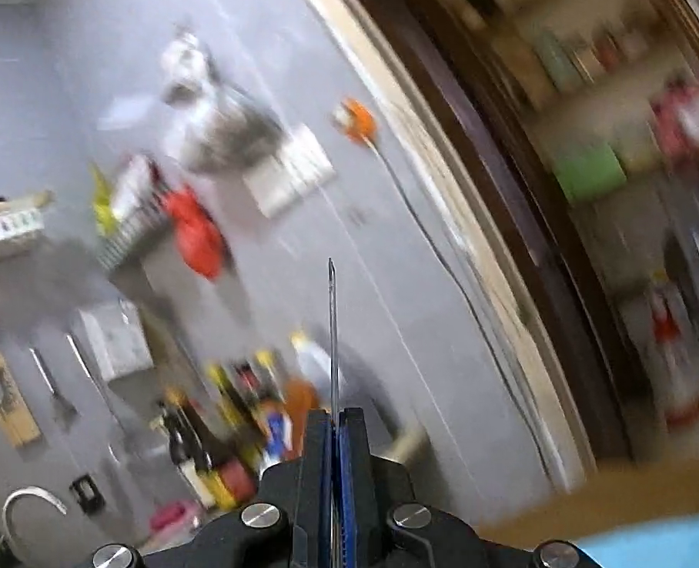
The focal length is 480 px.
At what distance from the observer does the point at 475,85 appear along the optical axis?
1.649 m

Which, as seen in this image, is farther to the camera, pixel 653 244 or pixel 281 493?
pixel 653 244

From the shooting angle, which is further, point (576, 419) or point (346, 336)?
point (346, 336)

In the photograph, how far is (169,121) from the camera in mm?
911

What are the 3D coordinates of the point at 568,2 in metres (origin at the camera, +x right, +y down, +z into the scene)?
(0.891, -1.132, 1.510)

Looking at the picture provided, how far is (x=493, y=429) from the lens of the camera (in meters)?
0.734

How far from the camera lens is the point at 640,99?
149.3cm

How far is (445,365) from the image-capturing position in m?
0.749

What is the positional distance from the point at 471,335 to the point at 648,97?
58.30 inches

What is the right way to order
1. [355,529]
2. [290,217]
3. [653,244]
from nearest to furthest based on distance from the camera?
1. [355,529]
2. [290,217]
3. [653,244]

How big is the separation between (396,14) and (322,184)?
85.3cm

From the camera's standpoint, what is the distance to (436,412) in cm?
78.2

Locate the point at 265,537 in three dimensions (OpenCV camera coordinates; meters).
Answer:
(-0.014, 0.044, 0.073)

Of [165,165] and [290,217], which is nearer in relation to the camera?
[290,217]

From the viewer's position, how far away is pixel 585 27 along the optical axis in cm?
150.6

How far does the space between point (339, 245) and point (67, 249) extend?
668 millimetres

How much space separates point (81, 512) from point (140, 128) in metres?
0.849

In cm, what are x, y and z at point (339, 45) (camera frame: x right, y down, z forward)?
(-1.2, -37.6, 67.8)

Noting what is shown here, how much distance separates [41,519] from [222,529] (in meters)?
0.951

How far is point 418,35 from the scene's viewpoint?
125.9 centimetres

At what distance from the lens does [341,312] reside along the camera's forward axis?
824 millimetres

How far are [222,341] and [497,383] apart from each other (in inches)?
23.72

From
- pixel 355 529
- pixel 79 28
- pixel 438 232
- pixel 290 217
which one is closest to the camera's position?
pixel 355 529
